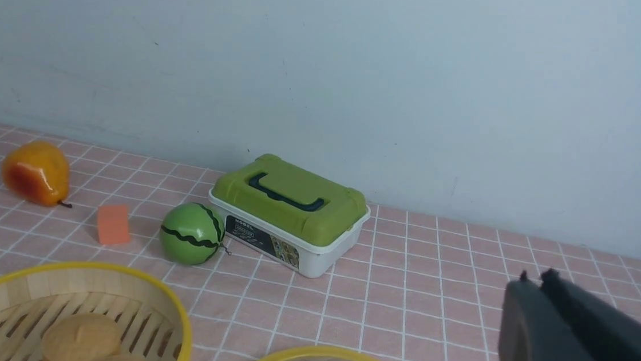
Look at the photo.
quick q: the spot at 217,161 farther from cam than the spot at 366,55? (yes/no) Yes
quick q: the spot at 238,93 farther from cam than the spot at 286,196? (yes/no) Yes
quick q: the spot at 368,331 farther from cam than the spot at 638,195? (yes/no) No
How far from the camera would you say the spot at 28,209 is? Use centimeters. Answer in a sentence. Its depth is about 69.7 cm.
